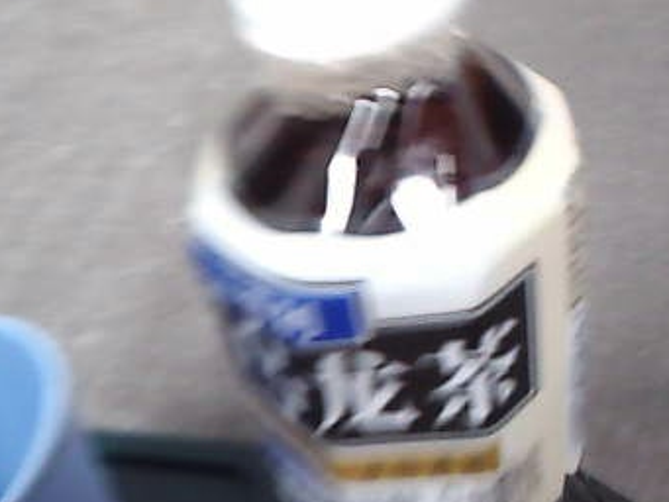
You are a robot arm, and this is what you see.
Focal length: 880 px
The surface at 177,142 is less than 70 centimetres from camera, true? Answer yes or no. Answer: yes
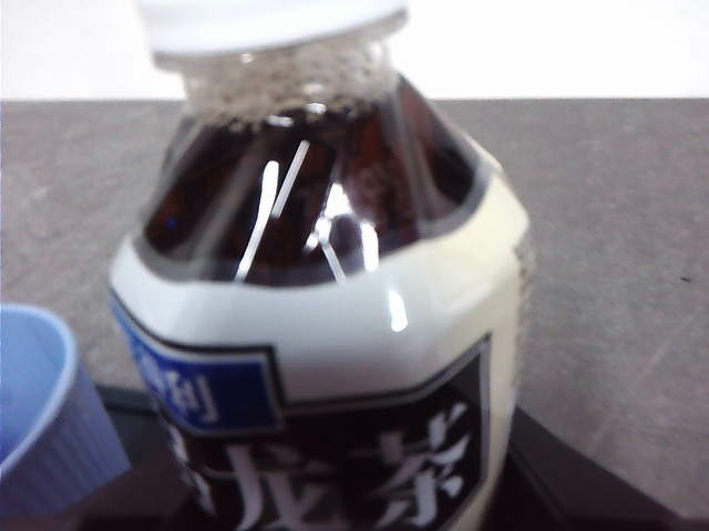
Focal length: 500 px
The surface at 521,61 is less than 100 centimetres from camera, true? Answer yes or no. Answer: yes
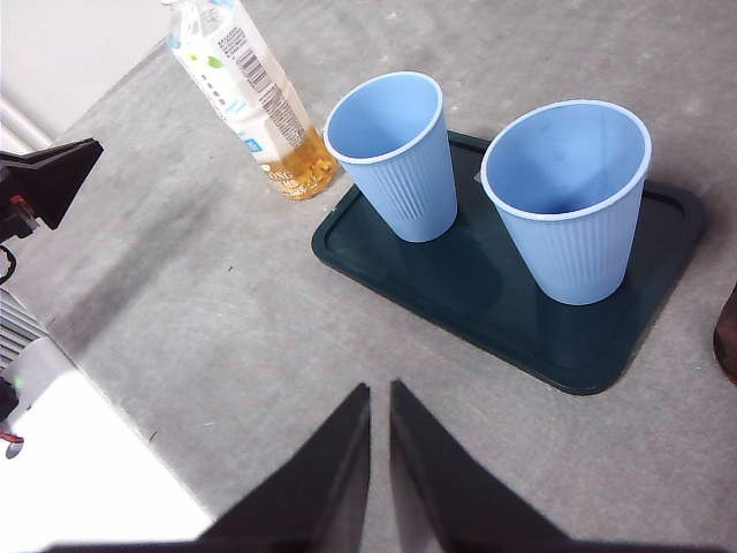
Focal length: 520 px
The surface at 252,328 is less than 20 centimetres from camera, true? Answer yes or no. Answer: no
